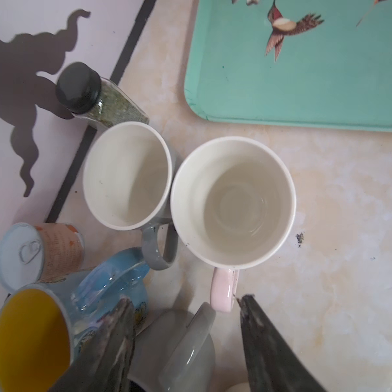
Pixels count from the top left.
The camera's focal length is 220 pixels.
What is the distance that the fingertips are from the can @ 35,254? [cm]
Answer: My estimate: 22.7 cm.
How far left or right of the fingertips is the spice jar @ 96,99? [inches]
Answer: 3.1 in to the left to line up with the spice jar @ 96,99.
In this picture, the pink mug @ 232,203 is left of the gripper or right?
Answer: Hmm, right.
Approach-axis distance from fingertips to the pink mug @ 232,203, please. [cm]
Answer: I'd say 14.6 cm.
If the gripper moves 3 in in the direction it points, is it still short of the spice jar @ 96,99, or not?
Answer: Yes
